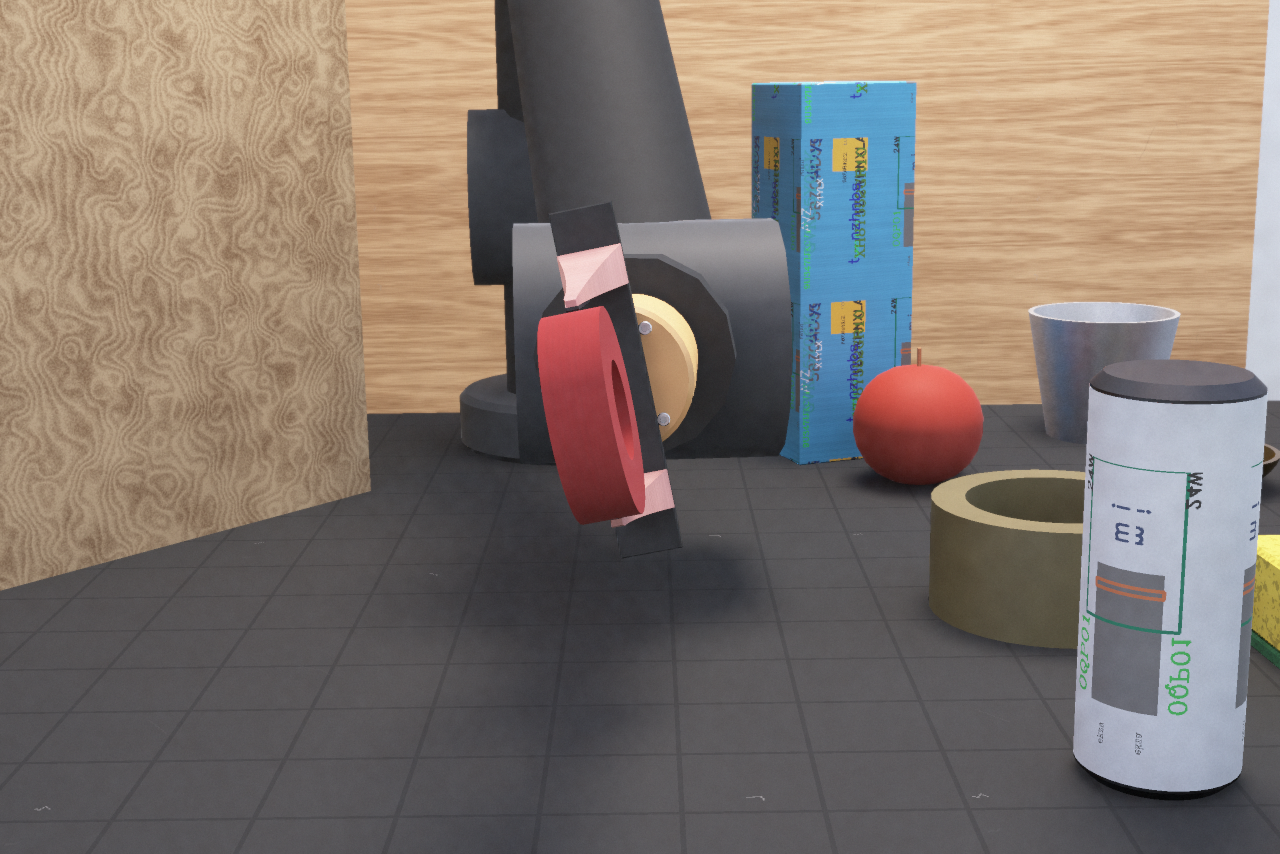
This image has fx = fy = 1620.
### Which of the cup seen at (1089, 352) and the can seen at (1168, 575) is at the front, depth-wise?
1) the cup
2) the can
2

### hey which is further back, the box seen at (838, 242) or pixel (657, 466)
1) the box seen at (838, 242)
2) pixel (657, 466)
1

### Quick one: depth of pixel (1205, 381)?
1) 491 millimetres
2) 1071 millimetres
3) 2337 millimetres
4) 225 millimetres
1

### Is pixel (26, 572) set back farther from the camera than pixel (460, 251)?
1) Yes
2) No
2

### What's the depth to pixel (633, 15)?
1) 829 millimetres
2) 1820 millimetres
1

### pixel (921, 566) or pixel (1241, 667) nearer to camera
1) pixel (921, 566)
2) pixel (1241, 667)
2

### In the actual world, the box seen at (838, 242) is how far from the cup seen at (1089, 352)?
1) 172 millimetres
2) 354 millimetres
1

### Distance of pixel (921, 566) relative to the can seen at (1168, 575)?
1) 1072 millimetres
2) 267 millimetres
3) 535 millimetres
2

